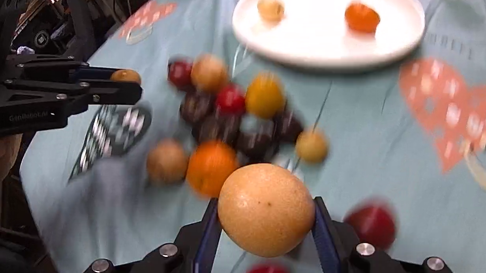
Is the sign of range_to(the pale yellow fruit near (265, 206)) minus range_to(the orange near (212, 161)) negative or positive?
Negative.

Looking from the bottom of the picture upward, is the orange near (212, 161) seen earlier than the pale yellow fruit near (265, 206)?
No.

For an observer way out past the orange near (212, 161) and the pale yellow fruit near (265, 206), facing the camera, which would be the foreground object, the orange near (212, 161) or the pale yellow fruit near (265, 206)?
The orange.

